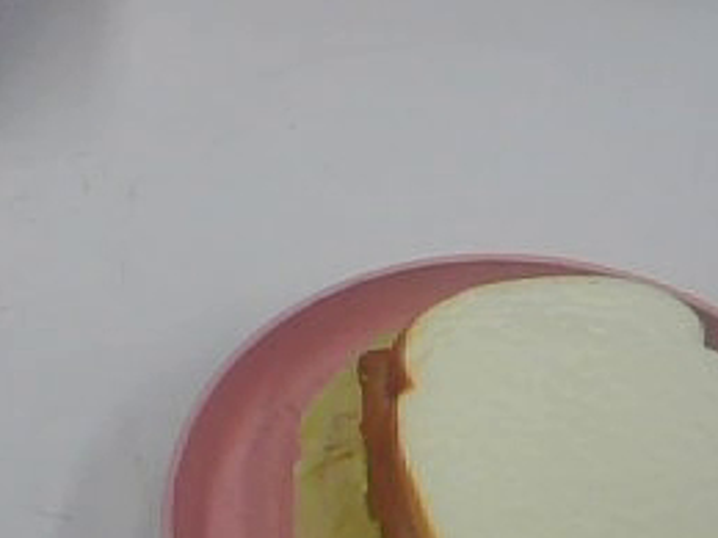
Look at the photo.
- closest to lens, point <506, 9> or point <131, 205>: Point <131, 205>
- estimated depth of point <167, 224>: 520 millimeters
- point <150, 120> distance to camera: 564 millimeters
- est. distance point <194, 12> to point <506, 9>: 138 millimeters
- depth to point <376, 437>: 396 millimeters
